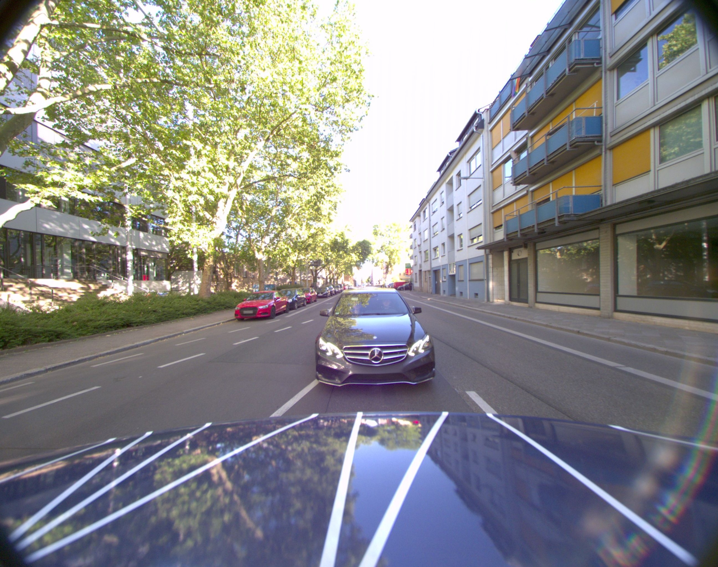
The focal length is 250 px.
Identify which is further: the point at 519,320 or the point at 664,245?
the point at 664,245

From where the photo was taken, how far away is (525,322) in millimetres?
9998

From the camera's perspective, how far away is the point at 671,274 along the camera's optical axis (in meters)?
12.7

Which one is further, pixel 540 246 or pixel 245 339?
pixel 540 246

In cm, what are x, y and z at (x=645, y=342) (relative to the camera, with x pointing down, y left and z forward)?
(141, -715, 633)

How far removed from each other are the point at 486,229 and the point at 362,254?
3585 centimetres

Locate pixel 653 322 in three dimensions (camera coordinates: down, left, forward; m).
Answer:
(1.10, -8.90, 7.65)

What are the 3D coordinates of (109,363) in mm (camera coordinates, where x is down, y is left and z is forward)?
(1923, 6286, 6305)

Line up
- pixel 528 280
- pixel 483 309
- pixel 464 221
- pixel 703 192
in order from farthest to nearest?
pixel 464 221
pixel 483 309
pixel 528 280
pixel 703 192

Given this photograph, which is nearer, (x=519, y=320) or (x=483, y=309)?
(x=519, y=320)

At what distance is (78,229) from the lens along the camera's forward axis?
19074mm

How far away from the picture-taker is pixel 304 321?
11945 millimetres

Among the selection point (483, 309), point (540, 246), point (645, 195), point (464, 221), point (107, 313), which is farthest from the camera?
point (464, 221)

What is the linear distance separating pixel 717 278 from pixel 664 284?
17.8 ft

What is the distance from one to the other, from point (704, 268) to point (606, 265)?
9.26m

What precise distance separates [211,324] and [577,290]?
18.0 meters

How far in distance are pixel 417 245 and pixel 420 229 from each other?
3.04m

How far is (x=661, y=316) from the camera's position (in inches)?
293

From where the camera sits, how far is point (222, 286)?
42.8 m

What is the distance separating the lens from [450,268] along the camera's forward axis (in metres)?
25.7

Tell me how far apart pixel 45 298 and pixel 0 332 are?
29.5 feet

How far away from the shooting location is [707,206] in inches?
251

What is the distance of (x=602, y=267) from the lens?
30.0 feet
